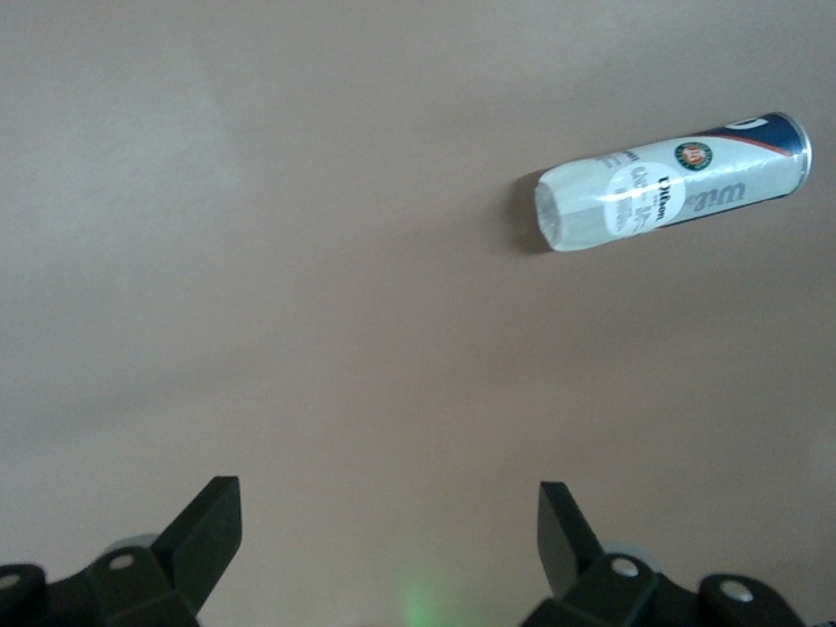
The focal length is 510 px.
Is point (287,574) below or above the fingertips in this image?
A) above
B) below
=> B
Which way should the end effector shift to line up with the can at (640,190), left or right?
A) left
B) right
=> B
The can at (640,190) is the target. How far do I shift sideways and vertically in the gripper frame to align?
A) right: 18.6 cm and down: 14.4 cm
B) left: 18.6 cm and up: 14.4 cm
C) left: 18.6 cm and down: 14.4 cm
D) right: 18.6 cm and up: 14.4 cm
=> D
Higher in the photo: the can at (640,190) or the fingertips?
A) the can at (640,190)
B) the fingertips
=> A
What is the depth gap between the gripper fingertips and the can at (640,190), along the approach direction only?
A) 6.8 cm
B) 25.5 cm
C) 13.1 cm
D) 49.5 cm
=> B
